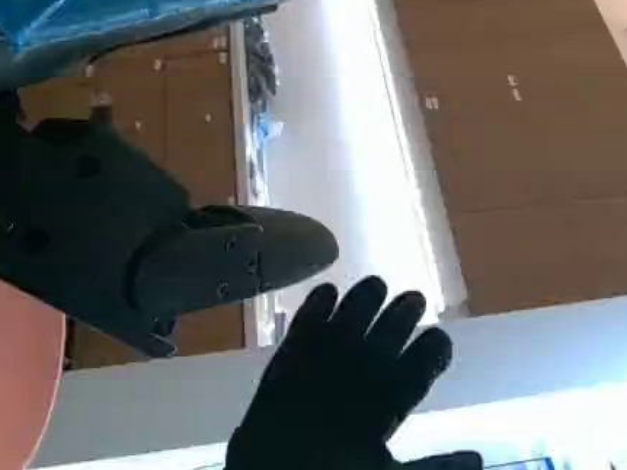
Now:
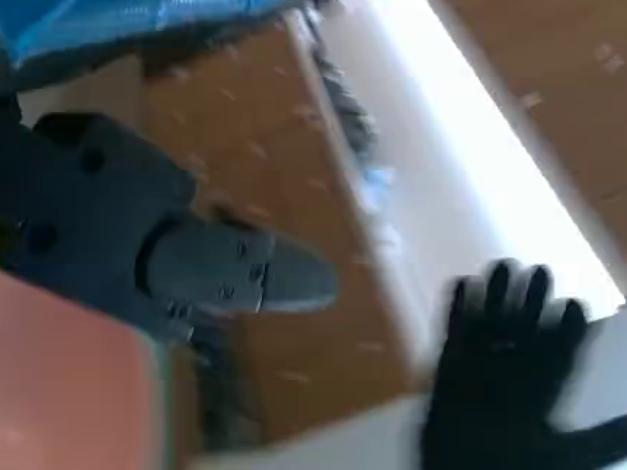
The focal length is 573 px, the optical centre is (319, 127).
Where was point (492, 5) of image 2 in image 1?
[428, 1]
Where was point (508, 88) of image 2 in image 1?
[414, 87]
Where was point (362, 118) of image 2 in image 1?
[270, 67]
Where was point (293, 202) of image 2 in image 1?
[176, 128]
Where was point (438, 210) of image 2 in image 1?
[314, 177]
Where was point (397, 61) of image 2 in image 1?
[322, 23]
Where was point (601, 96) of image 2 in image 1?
[494, 120]
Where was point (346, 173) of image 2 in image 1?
[244, 120]
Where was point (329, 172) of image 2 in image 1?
[222, 109]
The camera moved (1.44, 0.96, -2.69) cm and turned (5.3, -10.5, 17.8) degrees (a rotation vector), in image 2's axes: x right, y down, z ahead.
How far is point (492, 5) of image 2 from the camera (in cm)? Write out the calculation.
Match in image 1: (428, 1)
Lens distortion: small
Corrected for the turn = (428, 1) rotated by (-5.3, 10.5, -17.8) degrees = (499, 6)
Parallax in x = 499 − 492 = 7 px, too small to triangulate
Depth by eye ≈ 221.5 cm
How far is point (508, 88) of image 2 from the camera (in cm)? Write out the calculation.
Match in image 1: (414, 87)
Lens distortion: small
Corrected for the turn = (414, 87) rotated by (-5.3, 10.5, -17.8) degrees = (515, 94)
Parallax in x = 515 − 508 = 7 px, too small to triangulate
Depth by eye ≈ 198.8 cm
